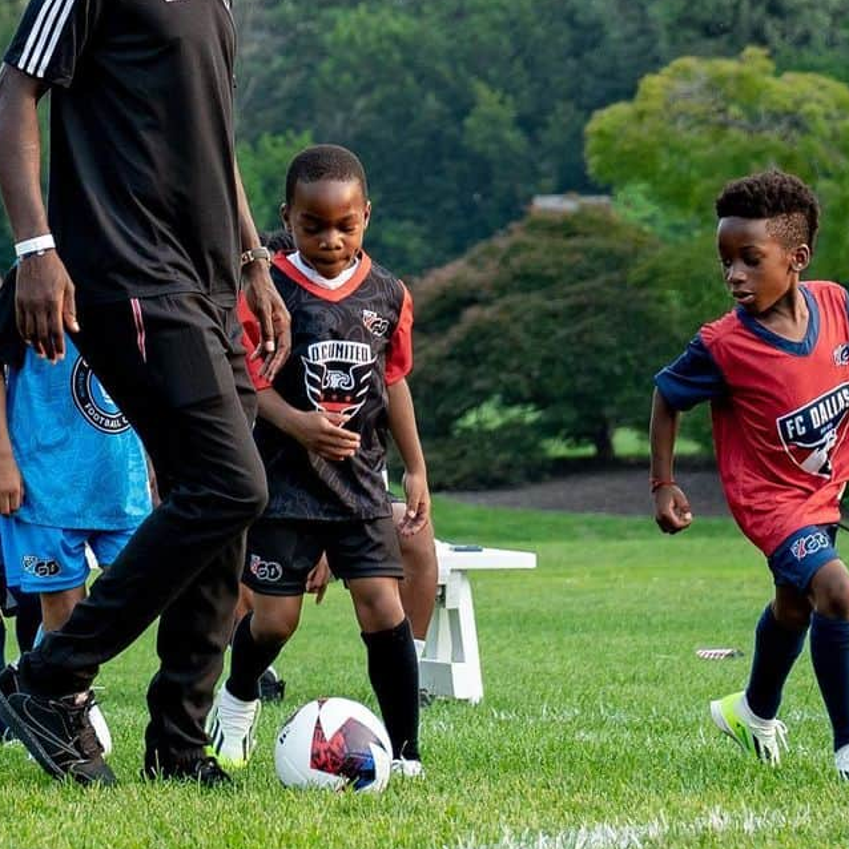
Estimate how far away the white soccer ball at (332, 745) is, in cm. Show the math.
Endpoints: (273, 746), (391, 747)
Physical span: about 28.8 cm
Span in pixels = sqrt((391 - 273)^2 + (747 - 746)^2) = 118 px
Focal length: about 2380 px
Depth = focal length * physical span / span in pixels = 2380 * 28.8 / 118 = 580.9 cm
